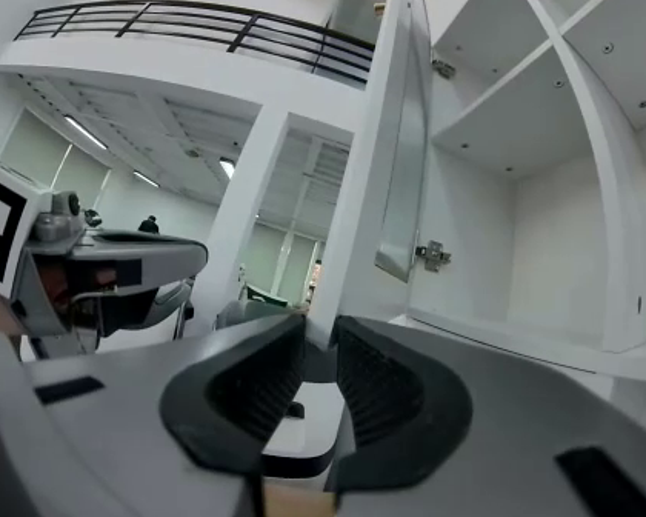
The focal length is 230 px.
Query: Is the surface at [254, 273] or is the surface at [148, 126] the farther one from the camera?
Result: The surface at [254, 273].
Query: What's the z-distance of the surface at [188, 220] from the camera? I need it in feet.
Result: 17.3 feet.
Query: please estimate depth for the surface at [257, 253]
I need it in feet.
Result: 18.9 feet.
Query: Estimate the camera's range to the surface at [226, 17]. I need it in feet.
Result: 4.9 feet.
